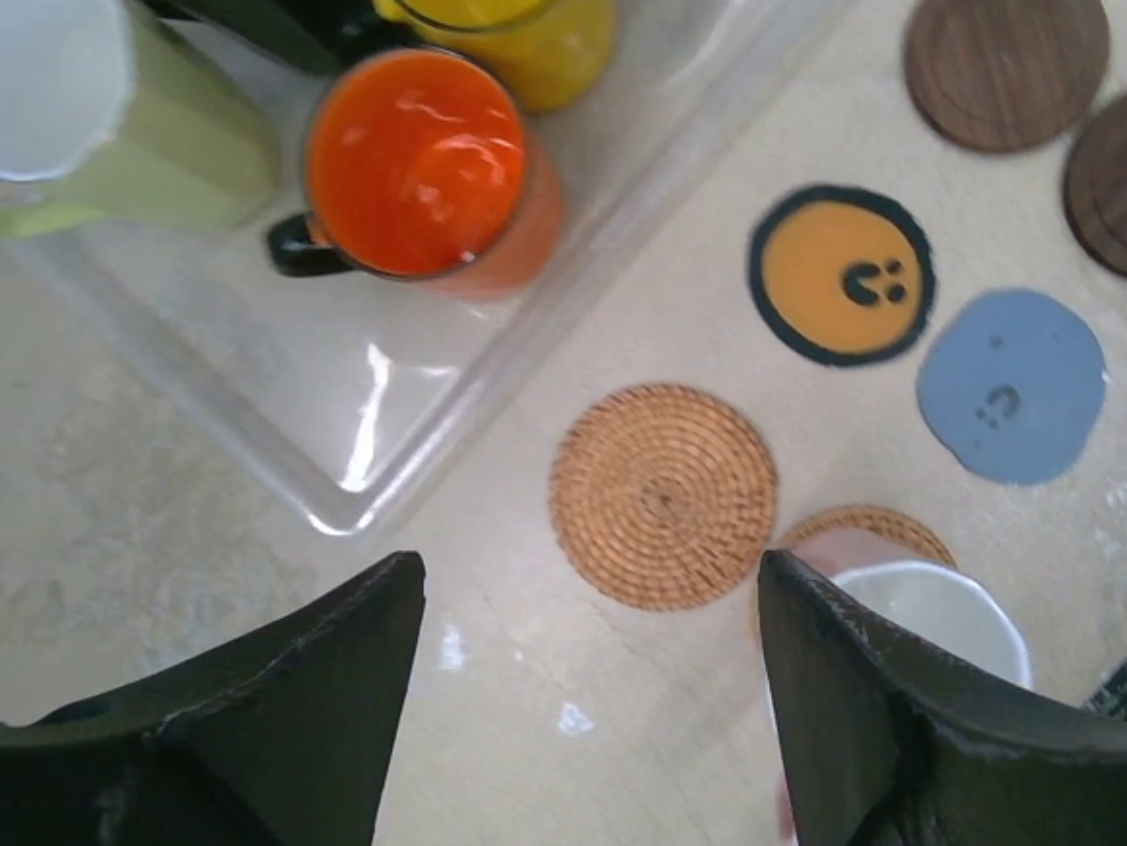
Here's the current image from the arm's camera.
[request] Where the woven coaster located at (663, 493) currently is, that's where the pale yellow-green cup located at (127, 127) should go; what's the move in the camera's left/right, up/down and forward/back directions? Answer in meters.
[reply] 0.19 right, 0.14 down and 0.09 forward
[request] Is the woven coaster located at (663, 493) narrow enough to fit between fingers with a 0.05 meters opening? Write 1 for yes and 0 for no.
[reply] 0
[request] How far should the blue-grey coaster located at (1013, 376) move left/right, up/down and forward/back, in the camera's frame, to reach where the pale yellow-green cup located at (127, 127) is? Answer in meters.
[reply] 0.36 left, 0.08 up and 0.08 back
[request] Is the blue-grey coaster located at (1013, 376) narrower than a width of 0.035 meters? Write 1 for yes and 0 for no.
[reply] 0
